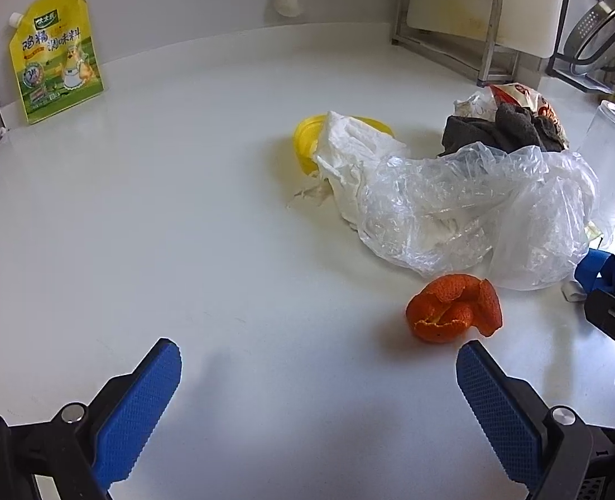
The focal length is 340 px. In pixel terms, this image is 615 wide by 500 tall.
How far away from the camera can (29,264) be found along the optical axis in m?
0.17

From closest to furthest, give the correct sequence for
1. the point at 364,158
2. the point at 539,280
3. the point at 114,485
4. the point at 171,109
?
the point at 114,485
the point at 539,280
the point at 364,158
the point at 171,109

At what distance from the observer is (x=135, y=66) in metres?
0.39

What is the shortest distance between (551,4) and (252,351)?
46.7 centimetres

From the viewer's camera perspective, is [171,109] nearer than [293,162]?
No

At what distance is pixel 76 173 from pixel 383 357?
280 mm

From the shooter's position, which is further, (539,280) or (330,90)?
(330,90)

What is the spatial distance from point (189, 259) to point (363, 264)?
0.307 feet

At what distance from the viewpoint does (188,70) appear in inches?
16.32

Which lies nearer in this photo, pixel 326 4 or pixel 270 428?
pixel 270 428

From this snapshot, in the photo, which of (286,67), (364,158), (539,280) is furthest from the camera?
(286,67)

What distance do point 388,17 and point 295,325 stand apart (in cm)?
58.4

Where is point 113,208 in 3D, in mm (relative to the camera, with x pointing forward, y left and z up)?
(209, 135, 28)

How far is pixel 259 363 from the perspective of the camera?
140mm

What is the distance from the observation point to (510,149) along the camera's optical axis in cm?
17.4

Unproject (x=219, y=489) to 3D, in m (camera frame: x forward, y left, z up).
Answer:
(0.102, 0.034, -0.090)

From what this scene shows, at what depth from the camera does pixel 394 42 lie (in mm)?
518

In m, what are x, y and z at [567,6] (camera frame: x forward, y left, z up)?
(0.281, -0.366, 0.347)

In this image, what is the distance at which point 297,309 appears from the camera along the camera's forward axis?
15.9cm

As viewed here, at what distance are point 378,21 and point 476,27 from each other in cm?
20.3

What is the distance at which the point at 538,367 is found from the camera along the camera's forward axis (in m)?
0.13

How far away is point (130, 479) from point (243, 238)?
138mm

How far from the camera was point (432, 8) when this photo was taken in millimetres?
412
